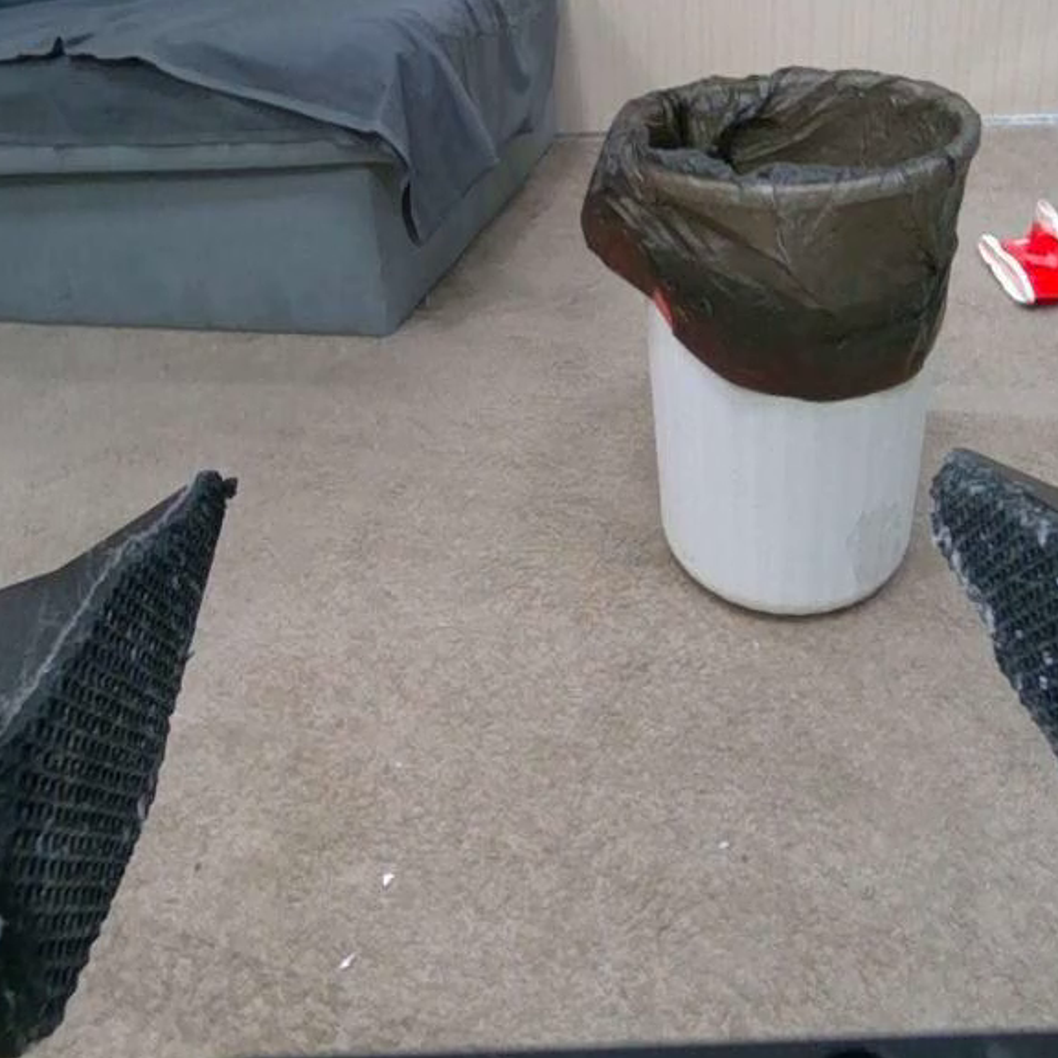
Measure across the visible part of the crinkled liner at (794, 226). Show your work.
Physical size ≈ 24.0 cm
Edges: (592, 183), (949, 259)
Apparent size = √((949 - 592)² + (259 - 183)²) = 365 px
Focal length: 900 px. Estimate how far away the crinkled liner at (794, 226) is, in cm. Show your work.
Distance = focal length · physical size / apparent size = 900 · 24.0 / 365 = 59.2 cm
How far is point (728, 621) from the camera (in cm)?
63.4
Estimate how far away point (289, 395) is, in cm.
102.1
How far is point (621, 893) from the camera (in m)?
0.473
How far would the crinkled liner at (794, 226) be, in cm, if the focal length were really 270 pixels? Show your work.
Distance = focal length · physical size / apparent size = 270 · 24.0 / 365 = 17.8 cm
